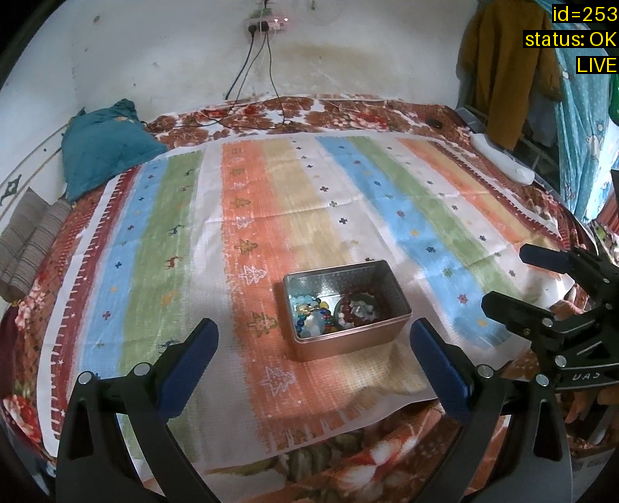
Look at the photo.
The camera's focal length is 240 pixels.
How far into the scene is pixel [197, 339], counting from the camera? 9.2 cm.
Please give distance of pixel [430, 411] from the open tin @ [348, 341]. 12.2 cm.
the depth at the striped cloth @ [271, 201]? 48.8 cm.
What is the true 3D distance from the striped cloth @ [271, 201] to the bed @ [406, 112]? 95.8 cm.
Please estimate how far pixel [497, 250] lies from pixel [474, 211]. 14.7 cm.
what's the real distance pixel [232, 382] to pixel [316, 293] 16.4 cm.
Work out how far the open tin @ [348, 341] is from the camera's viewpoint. 25.5 cm.
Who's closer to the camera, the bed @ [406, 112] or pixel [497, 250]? Pixel [497, 250].
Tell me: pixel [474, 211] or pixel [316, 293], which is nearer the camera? Pixel [316, 293].
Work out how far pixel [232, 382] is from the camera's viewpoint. 24.0 cm.
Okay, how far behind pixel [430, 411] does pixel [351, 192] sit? 36.4 cm.
